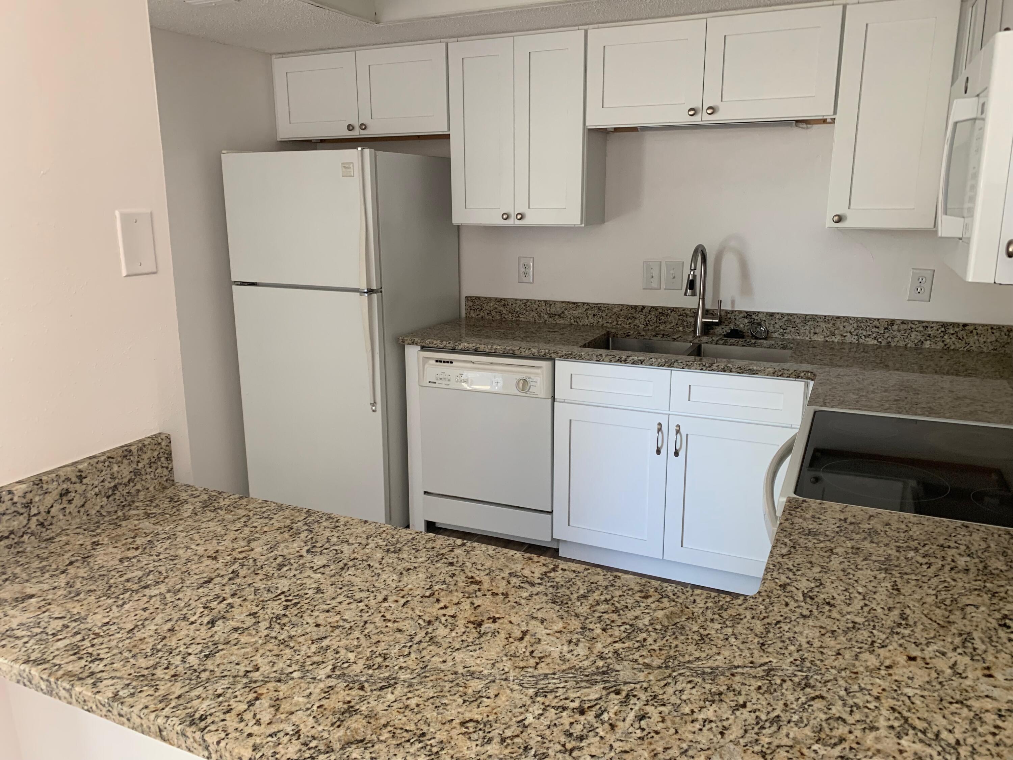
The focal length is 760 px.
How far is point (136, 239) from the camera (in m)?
1.48
